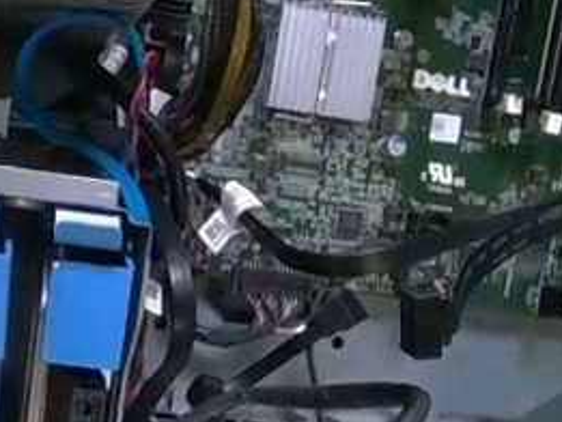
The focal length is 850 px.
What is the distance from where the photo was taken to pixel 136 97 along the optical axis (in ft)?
0.844

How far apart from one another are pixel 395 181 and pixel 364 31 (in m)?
0.063

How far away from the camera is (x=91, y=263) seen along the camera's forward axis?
209mm

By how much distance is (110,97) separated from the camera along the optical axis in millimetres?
273

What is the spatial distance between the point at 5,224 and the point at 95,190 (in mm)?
25

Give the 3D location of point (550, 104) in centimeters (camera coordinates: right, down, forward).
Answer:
(10.8, -4.2, 38.2)

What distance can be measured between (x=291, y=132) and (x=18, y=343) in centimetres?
17.1

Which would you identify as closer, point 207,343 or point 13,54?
point 13,54

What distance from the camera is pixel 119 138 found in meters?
0.266

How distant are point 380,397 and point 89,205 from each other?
222mm

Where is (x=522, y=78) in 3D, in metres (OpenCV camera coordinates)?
(0.094, -0.051, 0.370)

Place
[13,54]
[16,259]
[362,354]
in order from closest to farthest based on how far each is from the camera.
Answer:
[16,259]
[13,54]
[362,354]

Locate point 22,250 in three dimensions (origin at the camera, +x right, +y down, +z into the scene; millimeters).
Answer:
(-66, 10, 213)

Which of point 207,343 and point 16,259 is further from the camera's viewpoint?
point 207,343

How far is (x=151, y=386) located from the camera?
26.4 centimetres

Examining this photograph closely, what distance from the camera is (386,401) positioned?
388mm

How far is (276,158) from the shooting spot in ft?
1.187

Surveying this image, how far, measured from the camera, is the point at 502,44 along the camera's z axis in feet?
1.259

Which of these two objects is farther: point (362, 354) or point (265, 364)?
point (362, 354)

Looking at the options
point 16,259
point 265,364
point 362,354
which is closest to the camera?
point 16,259

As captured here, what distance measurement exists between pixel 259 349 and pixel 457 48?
0.494ft

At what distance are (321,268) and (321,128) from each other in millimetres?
58

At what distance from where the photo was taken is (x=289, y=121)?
363 mm
